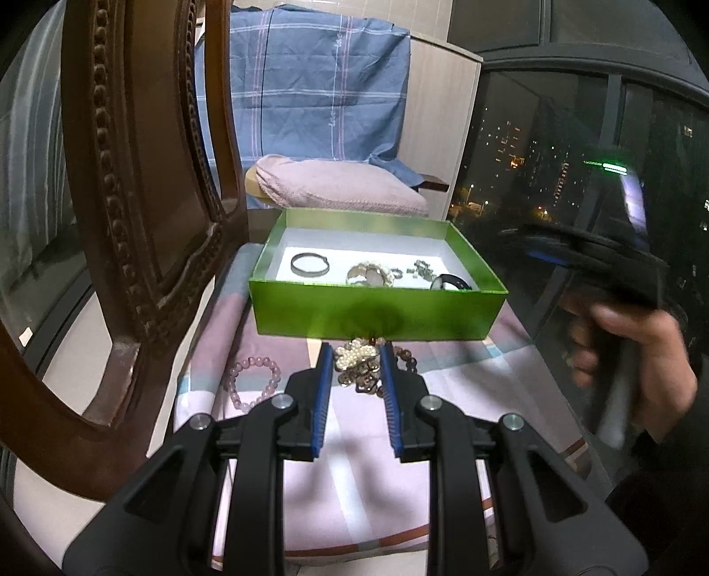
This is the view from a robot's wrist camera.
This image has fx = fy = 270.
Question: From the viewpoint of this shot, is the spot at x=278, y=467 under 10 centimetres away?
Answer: yes

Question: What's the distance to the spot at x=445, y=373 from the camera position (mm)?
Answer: 263 millimetres

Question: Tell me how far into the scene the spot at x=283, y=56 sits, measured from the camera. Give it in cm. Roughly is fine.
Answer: 75 centimetres

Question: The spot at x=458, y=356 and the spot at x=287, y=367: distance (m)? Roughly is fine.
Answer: 0.19 metres

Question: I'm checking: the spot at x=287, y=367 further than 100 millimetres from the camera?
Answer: yes

